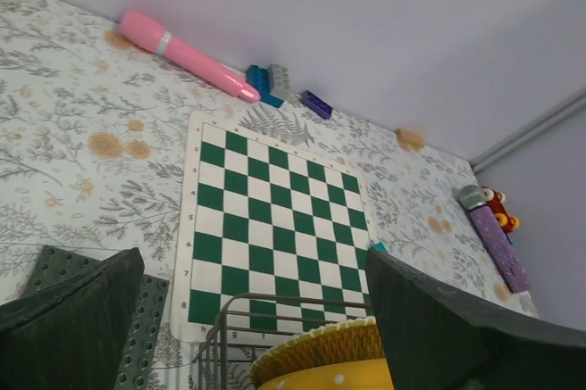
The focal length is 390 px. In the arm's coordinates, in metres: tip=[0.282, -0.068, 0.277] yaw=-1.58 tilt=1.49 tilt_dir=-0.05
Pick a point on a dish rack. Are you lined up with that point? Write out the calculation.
Dish rack: pixel (205, 356)
Going straight down, the gripper lands at: (109, 380)
Offset right in the picture ≈ 0.090 m
Offset up in the picture ≈ 0.032 m
Picture right, in the arm's axes = (cos(yaw), sin(yaw)) = (cos(-1.58), sin(-1.58)) = (-0.009, -1.000)
Picture up, in the arm's axes = (-sin(yaw), cos(yaw)) = (1.000, -0.009)
Move = offset right × picture right + offset up × picture up = 0.090 × (-0.009, -1.000) + 0.032 × (1.000, -0.009) = (0.031, -0.090) m
Target = tip + move = (0.282, -0.068) + (0.031, -0.090) = (0.313, -0.158) m
Length of the move = √(0.031² + (-0.090)²) = 0.095 m
Lined up (within 0.02 m)? 0.095 ≥ 0.02, so no
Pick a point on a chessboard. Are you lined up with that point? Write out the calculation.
Chessboard: pixel (277, 229)
Going straight down, the gripper lands at: (109, 380)
Offset right in the picture ≈ 0.182 m
Offset up in the picture ≈ 0.213 m
Picture right, in the arm's axes = (cos(yaw), sin(yaw)) = (cos(-1.58), sin(-1.58)) = (-0.009, -1.000)
Picture up, in the arm's axes = (-sin(yaw), cos(yaw)) = (1.000, -0.009)
Move = offset right × picture right + offset up × picture up = 0.182 × (-0.009, -1.000) + 0.213 × (1.000, -0.009) = (0.211, -0.184) m
Target = tip + move = (0.282, -0.068) + (0.211, -0.184) = (0.493, -0.252) m
Length of the move = √(0.211² + (-0.184)²) = 0.280 m
Lined up (within 0.02 m)? 0.280 ≥ 0.02, so no
